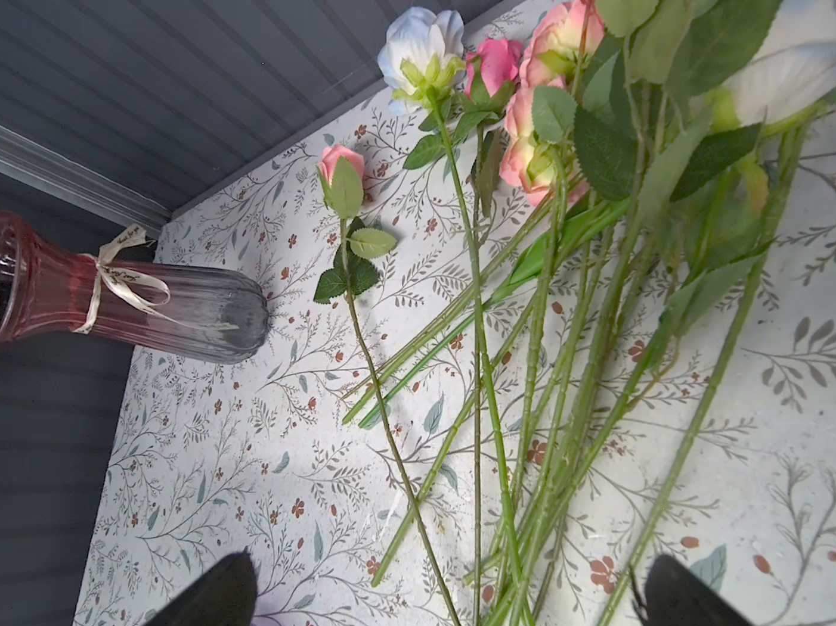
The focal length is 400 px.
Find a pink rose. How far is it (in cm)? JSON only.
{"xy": [499, 53], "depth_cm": 32.8}
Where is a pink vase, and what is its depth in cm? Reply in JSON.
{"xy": [217, 296], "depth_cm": 42.0}
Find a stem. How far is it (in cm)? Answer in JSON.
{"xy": [794, 140], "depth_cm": 19.3}
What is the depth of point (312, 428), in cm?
39.8
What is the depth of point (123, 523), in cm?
55.3
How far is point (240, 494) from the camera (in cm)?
43.3
